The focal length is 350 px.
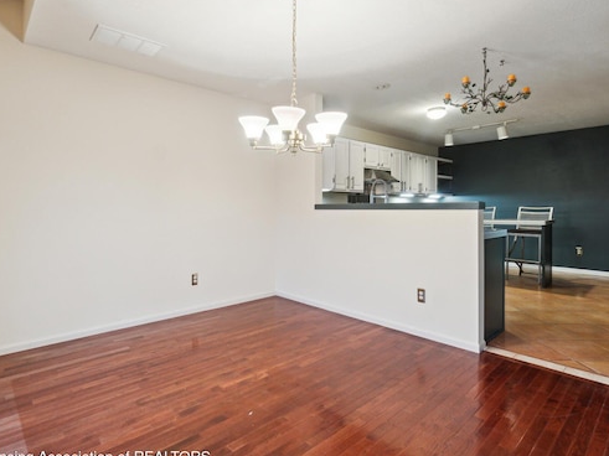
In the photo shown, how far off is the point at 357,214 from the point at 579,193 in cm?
495

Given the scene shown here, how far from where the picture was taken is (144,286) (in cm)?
338

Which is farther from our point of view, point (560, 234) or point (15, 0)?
point (560, 234)

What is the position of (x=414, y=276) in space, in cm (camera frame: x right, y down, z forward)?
(99, 44, 328)

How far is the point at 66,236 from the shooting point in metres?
2.89

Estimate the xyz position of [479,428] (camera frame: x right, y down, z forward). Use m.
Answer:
(0.89, 1.02, 1.89)

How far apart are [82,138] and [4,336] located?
1694 mm

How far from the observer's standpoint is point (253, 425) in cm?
186

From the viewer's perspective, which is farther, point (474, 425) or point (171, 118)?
point (171, 118)

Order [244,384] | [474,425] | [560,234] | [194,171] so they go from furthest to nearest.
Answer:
1. [560,234]
2. [194,171]
3. [244,384]
4. [474,425]

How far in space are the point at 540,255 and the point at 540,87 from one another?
2.46m

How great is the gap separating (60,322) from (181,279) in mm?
1112

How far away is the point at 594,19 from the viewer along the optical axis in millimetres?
2548

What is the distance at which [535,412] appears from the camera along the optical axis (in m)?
2.06

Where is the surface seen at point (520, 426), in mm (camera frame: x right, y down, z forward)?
(1105, 1023, 1915)

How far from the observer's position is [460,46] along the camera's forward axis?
2909 millimetres

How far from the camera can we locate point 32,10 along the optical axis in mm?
2207

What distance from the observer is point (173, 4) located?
2199 millimetres

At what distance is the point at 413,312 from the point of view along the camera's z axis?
3.29 m

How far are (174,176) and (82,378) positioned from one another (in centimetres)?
198

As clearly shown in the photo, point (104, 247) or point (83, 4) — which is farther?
point (104, 247)

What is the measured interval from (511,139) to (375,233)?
16.6 ft

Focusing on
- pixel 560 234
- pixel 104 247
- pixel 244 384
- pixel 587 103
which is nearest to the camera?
pixel 244 384
